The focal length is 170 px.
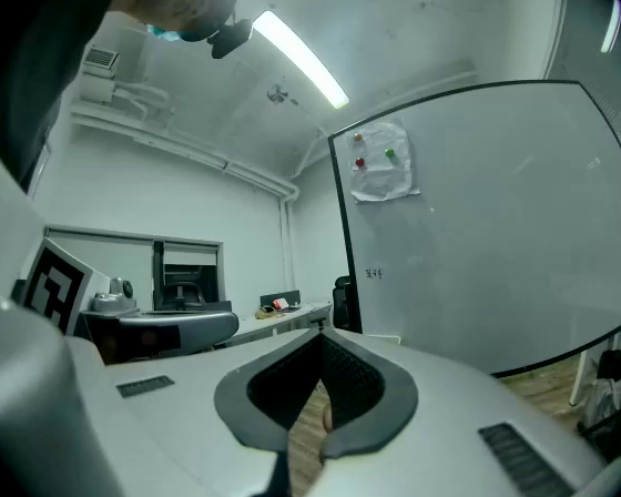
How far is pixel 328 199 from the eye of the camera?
9.290ft

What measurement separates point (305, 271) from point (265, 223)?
42.20 inches

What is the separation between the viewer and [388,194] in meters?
0.455

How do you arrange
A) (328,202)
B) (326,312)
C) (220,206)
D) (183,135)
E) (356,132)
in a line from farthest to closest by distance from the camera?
(328,202)
(326,312)
(220,206)
(183,135)
(356,132)

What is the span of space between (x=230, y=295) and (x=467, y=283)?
2.362 metres

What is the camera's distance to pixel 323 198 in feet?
9.486

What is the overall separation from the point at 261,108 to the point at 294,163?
46.07 inches

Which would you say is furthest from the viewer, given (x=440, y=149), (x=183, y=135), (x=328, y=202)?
(x=328, y=202)

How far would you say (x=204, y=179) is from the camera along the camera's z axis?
6.988ft

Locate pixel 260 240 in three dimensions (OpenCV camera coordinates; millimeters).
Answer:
(-814, -135, 2665)

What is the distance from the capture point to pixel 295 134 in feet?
8.491

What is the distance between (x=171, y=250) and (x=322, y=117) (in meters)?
2.882

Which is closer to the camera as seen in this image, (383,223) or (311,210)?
(383,223)

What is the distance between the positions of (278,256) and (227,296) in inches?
42.88

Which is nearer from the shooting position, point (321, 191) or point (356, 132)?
point (356, 132)

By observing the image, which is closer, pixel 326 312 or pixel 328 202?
pixel 326 312

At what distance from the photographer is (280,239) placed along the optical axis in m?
2.970

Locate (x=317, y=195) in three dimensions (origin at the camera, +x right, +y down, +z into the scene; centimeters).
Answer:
(12.4, -95.3, 295.6)

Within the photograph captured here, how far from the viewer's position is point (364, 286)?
0.480 m

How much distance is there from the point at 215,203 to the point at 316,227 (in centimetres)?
163.7

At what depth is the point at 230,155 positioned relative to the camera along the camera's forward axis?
2.059m

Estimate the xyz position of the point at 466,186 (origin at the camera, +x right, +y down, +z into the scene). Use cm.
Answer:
(41.2, -16.8, 32.9)

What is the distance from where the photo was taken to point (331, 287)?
2645 millimetres
